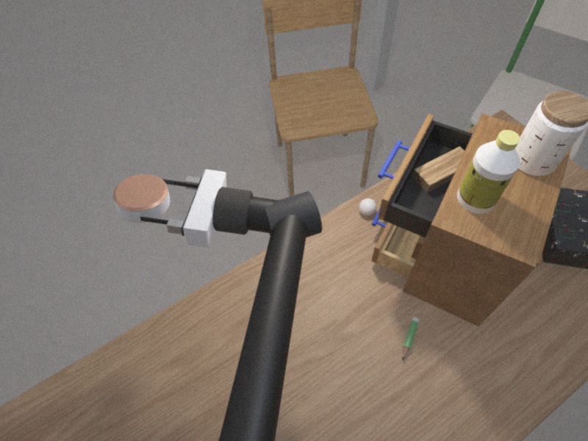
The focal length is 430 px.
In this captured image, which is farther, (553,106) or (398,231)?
(398,231)

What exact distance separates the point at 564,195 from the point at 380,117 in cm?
163.2

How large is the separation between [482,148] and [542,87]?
1.630 metres

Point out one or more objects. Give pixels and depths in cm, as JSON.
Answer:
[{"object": "can", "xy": [141, 197], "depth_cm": 69.1}, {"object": "ball", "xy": [367, 206], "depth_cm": 105.5}, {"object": "bottle", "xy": [489, 173], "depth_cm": 66.7}, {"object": "block", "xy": [438, 170], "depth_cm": 87.7}]

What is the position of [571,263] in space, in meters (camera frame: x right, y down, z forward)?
(0.629, 0.098, 0.982)

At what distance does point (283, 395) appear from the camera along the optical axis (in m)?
0.861

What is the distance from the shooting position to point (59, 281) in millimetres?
2038

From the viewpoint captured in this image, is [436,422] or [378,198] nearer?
[436,422]

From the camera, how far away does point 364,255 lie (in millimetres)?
1027

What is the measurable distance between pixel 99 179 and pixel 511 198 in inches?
85.29

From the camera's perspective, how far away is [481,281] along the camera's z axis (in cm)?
79.3

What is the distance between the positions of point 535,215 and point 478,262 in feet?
0.405

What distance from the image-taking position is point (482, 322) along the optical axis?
0.902 meters

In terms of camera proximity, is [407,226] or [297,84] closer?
[407,226]

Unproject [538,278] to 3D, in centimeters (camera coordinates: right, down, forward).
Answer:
(55.3, 13.2, 97.9)

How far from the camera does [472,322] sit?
0.922 m

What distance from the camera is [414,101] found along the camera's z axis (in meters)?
2.619

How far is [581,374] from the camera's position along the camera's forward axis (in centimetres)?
86.4
